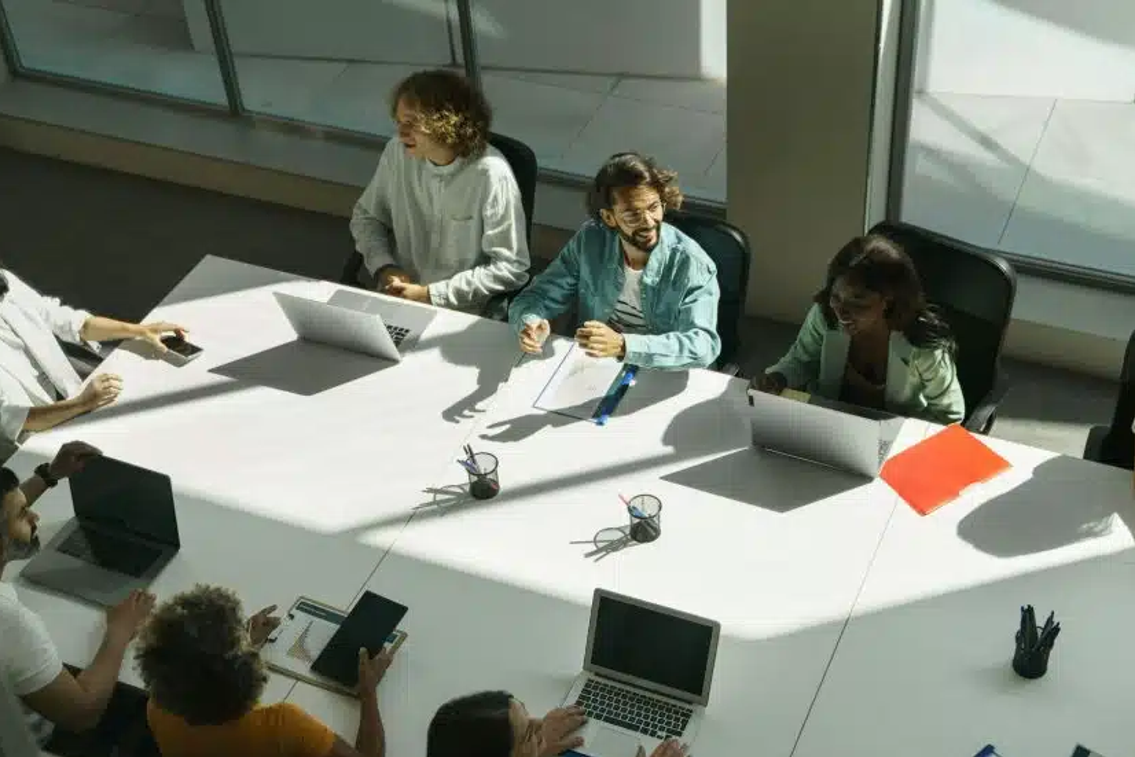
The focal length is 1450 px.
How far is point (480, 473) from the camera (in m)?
3.586
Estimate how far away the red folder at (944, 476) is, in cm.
358.4
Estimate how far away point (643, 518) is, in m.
3.449
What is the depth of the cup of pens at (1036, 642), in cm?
304.1
